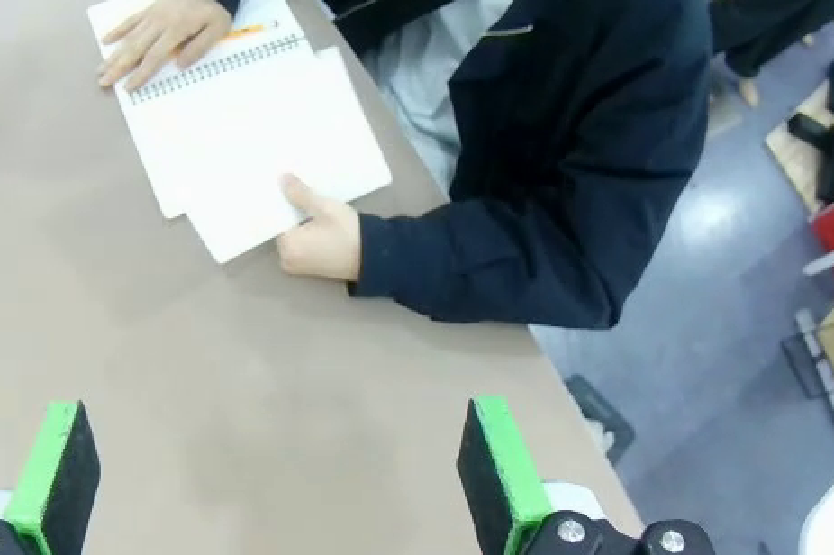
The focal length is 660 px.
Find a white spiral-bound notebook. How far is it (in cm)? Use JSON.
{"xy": [211, 103], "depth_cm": 65.2}
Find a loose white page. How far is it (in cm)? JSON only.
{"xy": [272, 164], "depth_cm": 63.9}
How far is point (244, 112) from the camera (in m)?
0.652
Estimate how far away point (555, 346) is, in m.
1.543
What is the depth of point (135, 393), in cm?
56.5
